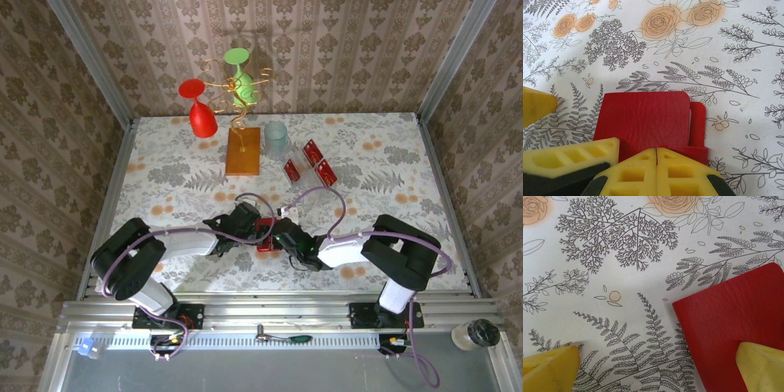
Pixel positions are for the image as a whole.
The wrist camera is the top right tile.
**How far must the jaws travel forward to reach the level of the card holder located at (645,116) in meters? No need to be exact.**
About 0.02 m.

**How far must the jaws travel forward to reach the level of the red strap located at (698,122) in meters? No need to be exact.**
About 0.01 m.

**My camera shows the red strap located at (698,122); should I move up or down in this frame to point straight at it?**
Up.

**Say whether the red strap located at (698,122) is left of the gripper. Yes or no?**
No.

